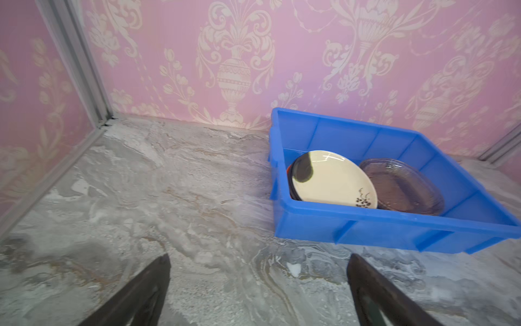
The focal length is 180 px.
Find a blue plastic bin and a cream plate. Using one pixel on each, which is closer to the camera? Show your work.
Blue plastic bin: at (475, 222), depth ≈ 24.9 cm
Cream plate: at (330, 180), depth ≈ 35.6 cm
Compare the depths: 24.9 < 35.6
Closer to the camera: blue plastic bin
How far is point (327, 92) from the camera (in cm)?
46.9
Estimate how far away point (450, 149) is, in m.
0.61
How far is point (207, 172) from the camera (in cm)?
36.3
